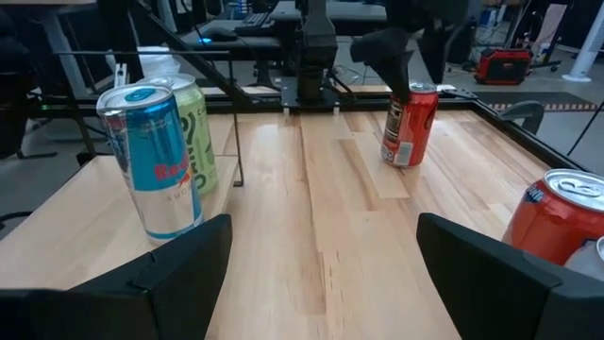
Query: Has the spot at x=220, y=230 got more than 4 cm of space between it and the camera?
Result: Yes.
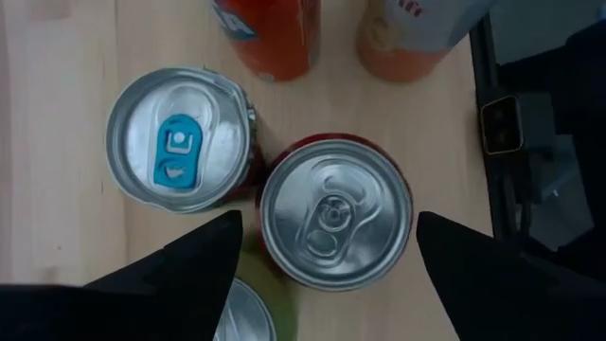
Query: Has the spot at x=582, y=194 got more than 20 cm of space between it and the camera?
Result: Yes.
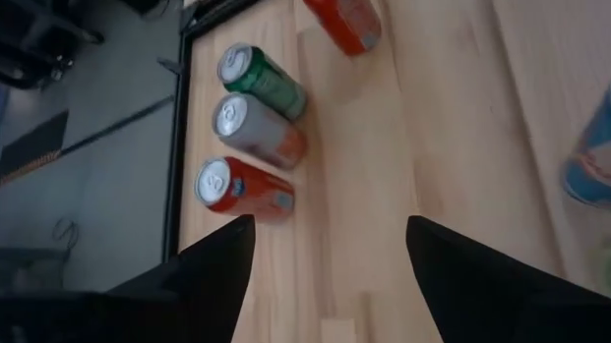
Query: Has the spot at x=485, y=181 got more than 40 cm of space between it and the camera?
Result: No.
